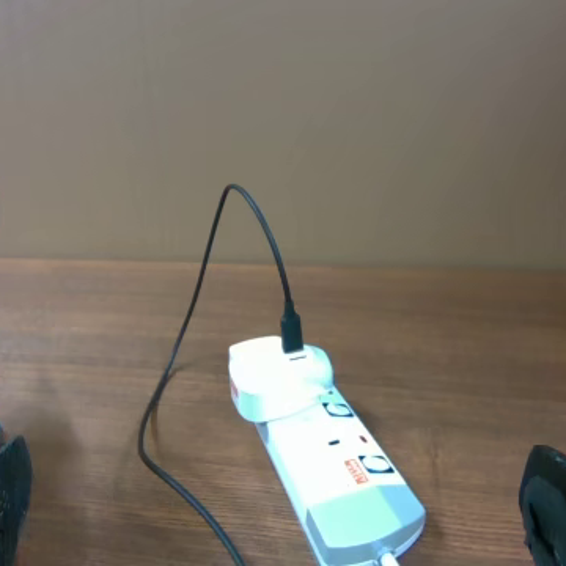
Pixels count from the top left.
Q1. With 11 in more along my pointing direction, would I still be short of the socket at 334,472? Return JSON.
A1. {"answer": false}

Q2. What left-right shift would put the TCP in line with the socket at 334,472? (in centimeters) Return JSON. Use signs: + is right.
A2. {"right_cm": 3.3}

